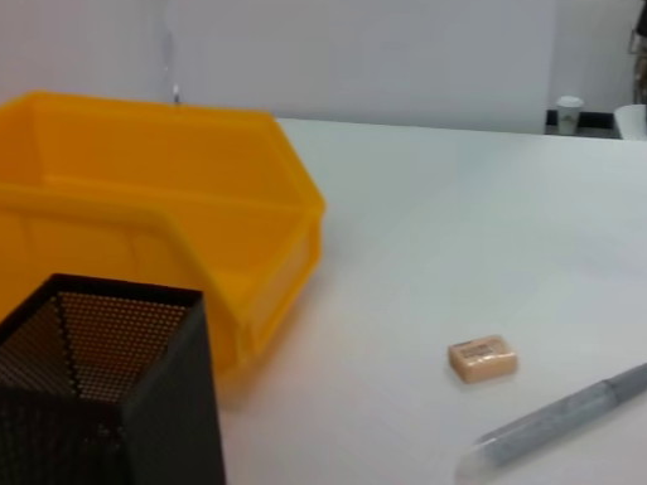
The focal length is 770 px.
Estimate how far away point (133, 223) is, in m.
0.380
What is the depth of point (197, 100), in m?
0.861
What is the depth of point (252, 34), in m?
0.819
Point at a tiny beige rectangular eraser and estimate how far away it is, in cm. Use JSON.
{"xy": [481, 357], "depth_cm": 43.0}
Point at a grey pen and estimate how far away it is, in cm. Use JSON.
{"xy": [563, 416], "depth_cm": 38.9}
